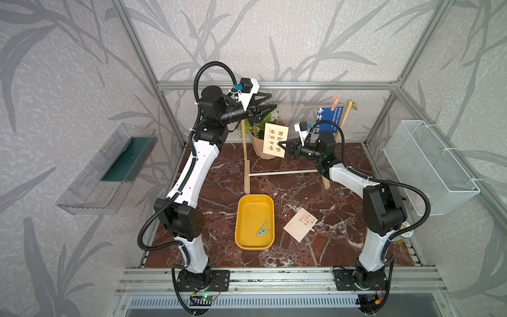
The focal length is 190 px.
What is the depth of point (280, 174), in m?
1.09
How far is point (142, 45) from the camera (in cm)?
83.0
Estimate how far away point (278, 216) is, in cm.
92.1
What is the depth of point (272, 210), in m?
0.88
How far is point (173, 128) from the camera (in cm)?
113.7
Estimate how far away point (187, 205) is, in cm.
46.3
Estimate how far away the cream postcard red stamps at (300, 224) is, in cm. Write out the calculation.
Actual span ≈ 9.3 cm
Edges: (292, 217), (308, 231)
Span in the image = sqrt((308 - 292)^2 + (231 - 217)^2) = 21 px
Distance from the camera = focal length * actual span / span in the image = 190 * 9.3 / 21 = 84.1 cm
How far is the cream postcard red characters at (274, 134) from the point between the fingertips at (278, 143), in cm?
4.1
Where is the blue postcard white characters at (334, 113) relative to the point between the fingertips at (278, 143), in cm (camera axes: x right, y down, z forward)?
21.9, -11.3, -4.9
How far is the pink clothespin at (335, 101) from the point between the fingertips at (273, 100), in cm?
24.2
